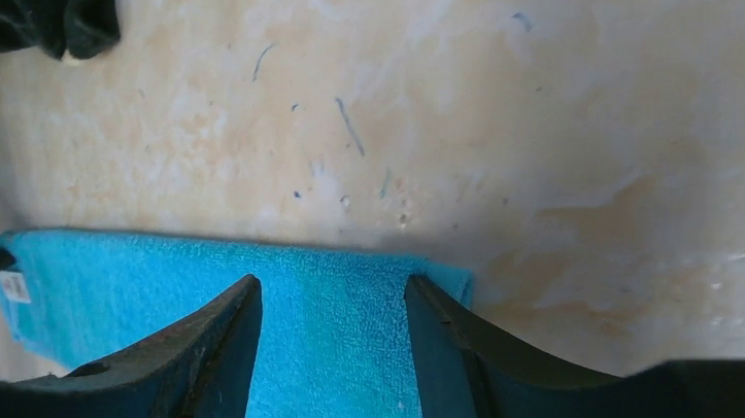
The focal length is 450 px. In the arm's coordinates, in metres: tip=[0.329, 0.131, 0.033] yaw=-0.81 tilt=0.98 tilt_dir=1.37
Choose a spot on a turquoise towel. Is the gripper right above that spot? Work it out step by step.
Turquoise towel: at (115, 283)
Spot straight below the gripper: (365, 275)
Gap right in the picture: about -0.202 m
Gap up in the picture: about -0.037 m
Picture right, in the arm's axes = (cos(yaw), sin(yaw)) = (cos(-0.81), sin(-0.81)) = (0.689, -0.724)
Picture up, in the arm's axes = (-sin(yaw), cos(yaw)) = (0.724, 0.689)
Move = gap right * picture right + gap up * picture up = -0.202 * (0.689, -0.724) + (-0.037) * (0.724, 0.689) = (-0.166, 0.121) m
Target = tip + move = (0.329, 0.131) + (-0.166, 0.121) = (0.163, 0.252) m
Distance to move = sqrt((-0.166)^2 + 0.121^2) = 0.205 m
Lined up (within 0.02 m)? 0.205 >= 0.02, so no
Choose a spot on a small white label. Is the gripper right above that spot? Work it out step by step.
Small white label: at (12, 281)
Spot straight below the gripper: (365, 275)
Gap right in the picture: about -0.420 m
Gap up in the picture: about -0.071 m
Picture right, in the arm's axes = (cos(yaw), sin(yaw)) = (cos(-0.81), sin(-0.81)) = (0.689, -0.724)
Picture up, in the arm's axes = (-sin(yaw), cos(yaw)) = (0.724, 0.689)
Move = gap right * picture right + gap up * picture up = -0.420 * (0.689, -0.724) + (-0.071) * (0.724, 0.689) = (-0.341, 0.255) m
Target = tip + move = (0.329, 0.131) + (-0.341, 0.255) = (-0.012, 0.386) m
Distance to move = sqrt((-0.341)^2 + 0.255^2) = 0.426 m
Lined up (within 0.02 m)? 0.426 >= 0.02, so no
